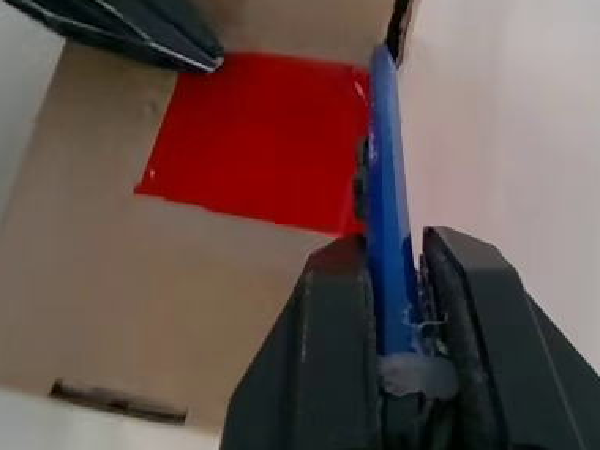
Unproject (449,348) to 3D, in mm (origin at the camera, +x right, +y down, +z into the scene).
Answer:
(17, 14, 71)

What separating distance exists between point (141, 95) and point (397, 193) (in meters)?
0.088

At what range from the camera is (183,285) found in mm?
141

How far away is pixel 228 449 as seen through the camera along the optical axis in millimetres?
60

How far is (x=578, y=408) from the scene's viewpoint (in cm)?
5.8

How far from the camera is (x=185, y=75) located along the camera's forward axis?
159 millimetres

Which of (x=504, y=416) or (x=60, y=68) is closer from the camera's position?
(x=504, y=416)

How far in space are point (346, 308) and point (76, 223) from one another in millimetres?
100

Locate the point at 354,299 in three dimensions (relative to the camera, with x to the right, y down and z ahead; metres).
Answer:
(0.006, 0.008, 0.071)

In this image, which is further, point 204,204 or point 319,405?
point 204,204

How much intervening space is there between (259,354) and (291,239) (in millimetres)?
73

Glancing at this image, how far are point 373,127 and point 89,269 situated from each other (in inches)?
2.92

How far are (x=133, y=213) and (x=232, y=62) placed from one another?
0.149 feet

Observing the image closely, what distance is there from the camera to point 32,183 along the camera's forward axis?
15.8 centimetres

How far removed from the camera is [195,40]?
0.153 m

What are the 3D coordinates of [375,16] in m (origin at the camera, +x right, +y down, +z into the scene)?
(0.019, -0.053, 0.155)

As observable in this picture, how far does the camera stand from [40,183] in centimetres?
15.7

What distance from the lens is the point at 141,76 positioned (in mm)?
161

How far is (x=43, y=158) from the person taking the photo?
0.160m

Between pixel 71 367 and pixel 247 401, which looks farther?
pixel 71 367
